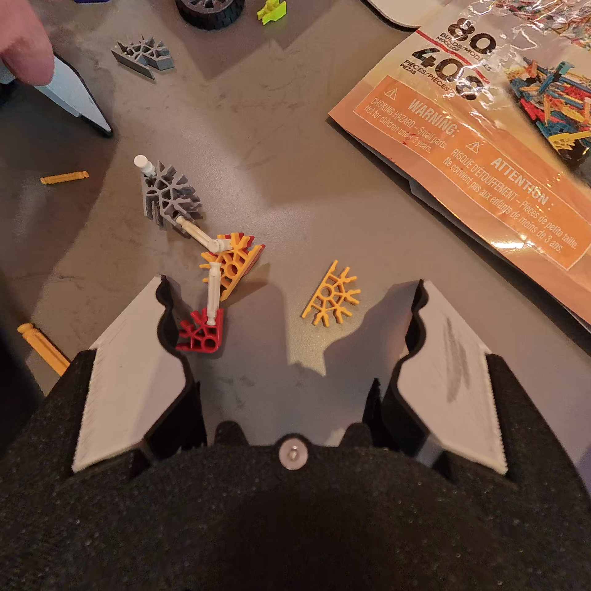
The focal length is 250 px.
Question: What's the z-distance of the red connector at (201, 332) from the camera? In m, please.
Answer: 0.136 meters

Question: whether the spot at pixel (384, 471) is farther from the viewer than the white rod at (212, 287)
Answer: no

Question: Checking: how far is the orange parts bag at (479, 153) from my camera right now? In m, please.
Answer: 0.139 meters

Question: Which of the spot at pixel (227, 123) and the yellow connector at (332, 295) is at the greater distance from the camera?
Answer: the spot at pixel (227, 123)

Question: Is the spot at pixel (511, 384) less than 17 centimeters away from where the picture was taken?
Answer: yes

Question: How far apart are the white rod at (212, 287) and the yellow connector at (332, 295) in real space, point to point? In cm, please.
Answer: 6.4 centimeters

